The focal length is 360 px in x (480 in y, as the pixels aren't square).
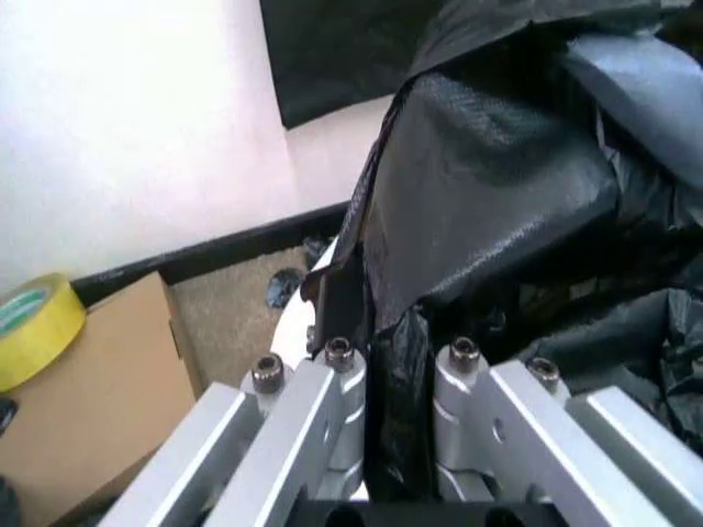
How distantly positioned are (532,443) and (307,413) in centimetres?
4.1

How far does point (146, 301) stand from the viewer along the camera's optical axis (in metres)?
0.481

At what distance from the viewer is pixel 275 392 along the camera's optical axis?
0.085 meters

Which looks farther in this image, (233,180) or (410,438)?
(233,180)

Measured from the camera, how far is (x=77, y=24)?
320 millimetres

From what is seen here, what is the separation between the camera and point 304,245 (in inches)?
22.86

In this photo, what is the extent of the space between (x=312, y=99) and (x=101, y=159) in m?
0.244

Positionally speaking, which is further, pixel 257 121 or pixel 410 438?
pixel 257 121

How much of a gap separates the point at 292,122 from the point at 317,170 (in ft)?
0.356

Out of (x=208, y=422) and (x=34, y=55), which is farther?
(x=34, y=55)

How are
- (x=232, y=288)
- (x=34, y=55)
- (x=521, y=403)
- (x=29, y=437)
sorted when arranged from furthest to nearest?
(x=232, y=288) → (x=29, y=437) → (x=34, y=55) → (x=521, y=403)

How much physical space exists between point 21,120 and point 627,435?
1.619 ft

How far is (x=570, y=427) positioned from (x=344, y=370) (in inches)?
1.96

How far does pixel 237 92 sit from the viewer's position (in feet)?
1.306

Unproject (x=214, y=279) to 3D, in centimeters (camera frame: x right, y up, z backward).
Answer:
(-21.0, -1.7, -56.2)

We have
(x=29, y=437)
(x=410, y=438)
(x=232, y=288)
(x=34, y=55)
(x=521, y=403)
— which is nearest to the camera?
(x=521, y=403)

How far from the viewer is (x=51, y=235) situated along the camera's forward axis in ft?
1.457

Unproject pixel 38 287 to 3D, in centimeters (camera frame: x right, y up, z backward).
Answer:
(-40.3, -2.1, -46.2)

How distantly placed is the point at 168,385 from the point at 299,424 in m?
0.419

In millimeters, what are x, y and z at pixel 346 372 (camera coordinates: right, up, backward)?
(0, -21, -91)

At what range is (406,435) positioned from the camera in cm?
9.7

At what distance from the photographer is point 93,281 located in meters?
0.511

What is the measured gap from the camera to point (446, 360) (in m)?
0.089
